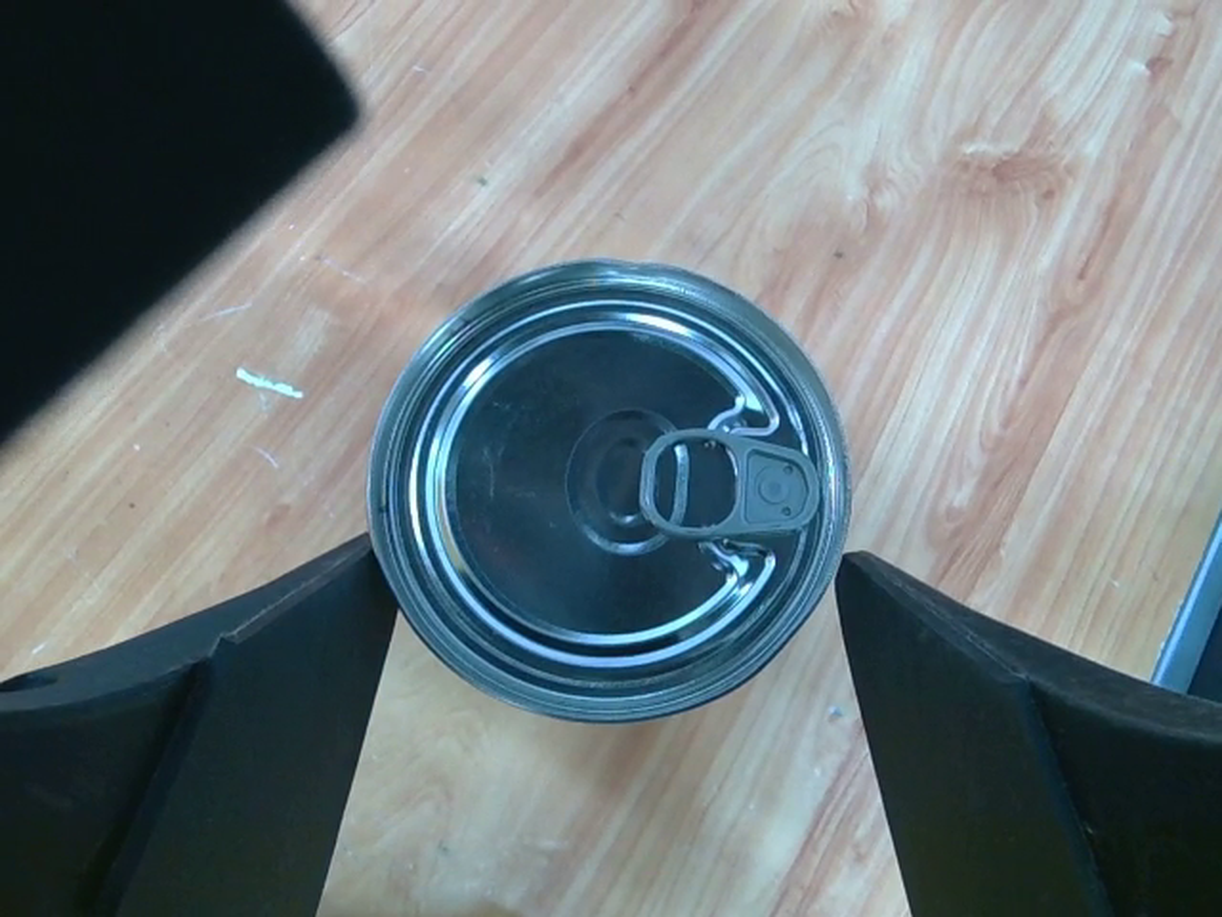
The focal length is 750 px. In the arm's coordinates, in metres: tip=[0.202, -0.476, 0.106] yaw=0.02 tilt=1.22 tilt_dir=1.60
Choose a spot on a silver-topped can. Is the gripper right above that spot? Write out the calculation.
Silver-topped can: at (608, 505)
Spot straight below the gripper: (619, 558)
Offset right in the image ~ -0.001 m
Offset up in the image ~ 0.004 m
Image right, in the arm's axes = (cos(yaw), sin(yaw)) = (cos(0.02), sin(0.02)) = (1.000, 0.020)
Image up, in the arm's axes = (-sin(yaw), cos(yaw)) = (-0.020, 1.000)
Move = offset right * image right + offset up * image up = -0.001 * (1.000, 0.020) + 0.004 * (-0.020, 1.000) = (-0.001, 0.004) m
New position = tip + move = (0.202, -0.476) + (-0.001, 0.004) = (0.201, -0.472) m
Distance to move = sqrt((-0.001)**2 + 0.004**2) = 0.004 m
Lined up (within 0.02 m)? 0.004 < 0.02, so yes
